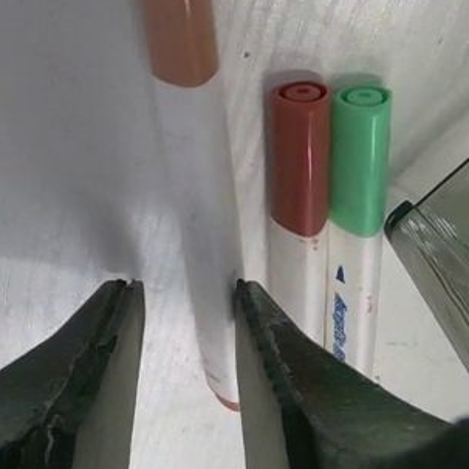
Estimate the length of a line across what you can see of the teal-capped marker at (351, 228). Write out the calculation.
Real size: about 1.1 cm
Endpoints: (327, 228), (381, 230)
Size in pixels = sqrt((381 - 327)^2 + (230 - 228)^2) = 54 px
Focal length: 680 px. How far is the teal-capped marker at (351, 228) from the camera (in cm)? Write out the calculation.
Distance = focal length * real size / size in pixels = 680 * 1.1 / 54 = 13.9 cm
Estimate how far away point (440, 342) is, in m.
0.185
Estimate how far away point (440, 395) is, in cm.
19.9
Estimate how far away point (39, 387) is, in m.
0.084
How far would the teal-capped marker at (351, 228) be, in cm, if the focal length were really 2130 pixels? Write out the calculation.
Distance = focal length * real size / size in pixels = 2130 * 1.1 / 54 = 43.4 cm
